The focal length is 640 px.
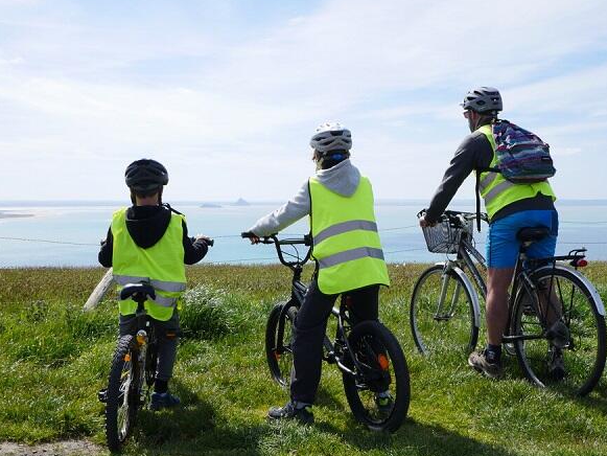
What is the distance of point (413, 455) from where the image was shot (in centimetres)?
449

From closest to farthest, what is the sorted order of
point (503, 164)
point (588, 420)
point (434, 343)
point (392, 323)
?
point (588, 420) < point (503, 164) < point (434, 343) < point (392, 323)

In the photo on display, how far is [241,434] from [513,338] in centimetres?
275

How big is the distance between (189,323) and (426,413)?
356 cm

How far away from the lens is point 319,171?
5353 mm

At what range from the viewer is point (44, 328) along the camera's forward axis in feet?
26.0

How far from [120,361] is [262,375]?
216 cm

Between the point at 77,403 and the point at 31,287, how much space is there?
11804mm

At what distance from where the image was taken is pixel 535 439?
4887 millimetres

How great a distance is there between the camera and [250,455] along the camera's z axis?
4708mm

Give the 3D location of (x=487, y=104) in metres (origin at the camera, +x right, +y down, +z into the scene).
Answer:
(1.85, -1.25, 6.34)

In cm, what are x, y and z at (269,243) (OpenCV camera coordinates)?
(-32, 14, 598)

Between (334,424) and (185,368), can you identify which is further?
(185,368)

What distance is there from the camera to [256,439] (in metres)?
4.99

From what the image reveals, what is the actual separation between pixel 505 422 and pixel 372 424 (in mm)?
1093

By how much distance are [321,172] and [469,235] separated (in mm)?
2604

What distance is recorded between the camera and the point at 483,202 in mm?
6459

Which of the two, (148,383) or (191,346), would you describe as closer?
(148,383)

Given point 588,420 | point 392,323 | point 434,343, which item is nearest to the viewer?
point 588,420

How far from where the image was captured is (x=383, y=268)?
17.3ft

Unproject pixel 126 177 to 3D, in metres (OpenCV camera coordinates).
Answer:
(-1.50, -0.43, 5.50)

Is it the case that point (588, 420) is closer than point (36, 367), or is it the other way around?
point (588, 420)

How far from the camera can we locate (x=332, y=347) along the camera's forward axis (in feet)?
18.7
